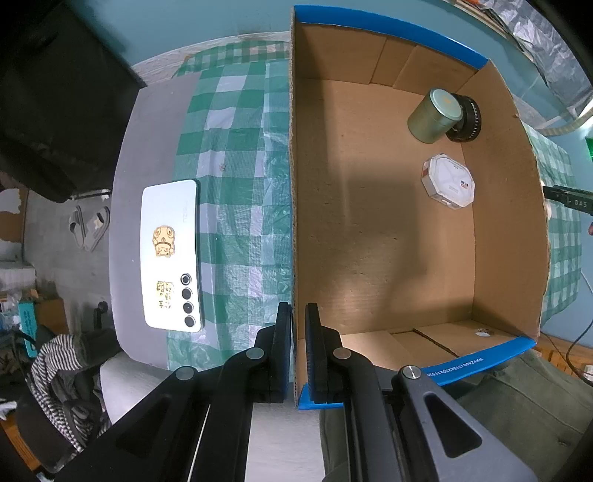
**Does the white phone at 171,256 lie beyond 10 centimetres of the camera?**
Yes.

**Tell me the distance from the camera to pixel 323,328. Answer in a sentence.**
The distance between the camera and pixel 323,328 comes out to 9.8 centimetres.

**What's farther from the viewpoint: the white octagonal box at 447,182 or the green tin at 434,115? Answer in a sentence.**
Of the white octagonal box at 447,182 and the green tin at 434,115, the camera is farther from the white octagonal box.

